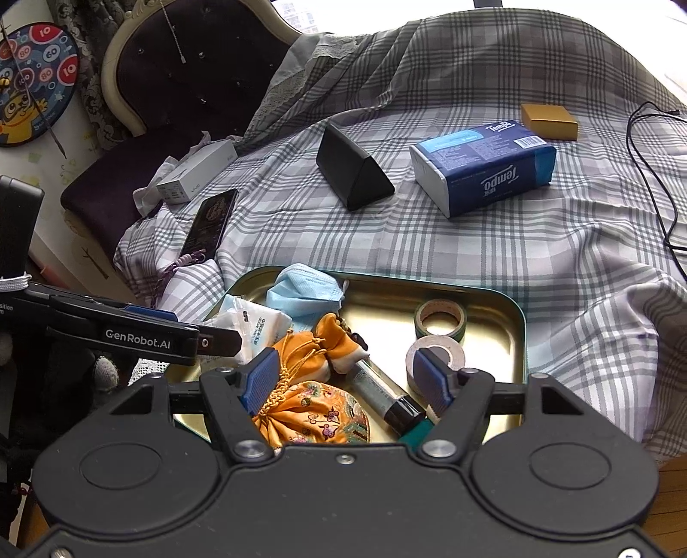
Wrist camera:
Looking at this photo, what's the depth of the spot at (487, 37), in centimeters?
45.9 centimeters.
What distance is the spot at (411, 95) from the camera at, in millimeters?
587 millimeters.
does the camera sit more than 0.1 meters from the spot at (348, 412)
Yes.
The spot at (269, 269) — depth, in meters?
0.371 meters.
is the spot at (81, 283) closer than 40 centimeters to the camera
No.
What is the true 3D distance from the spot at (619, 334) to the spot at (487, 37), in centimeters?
60.3 centimeters.
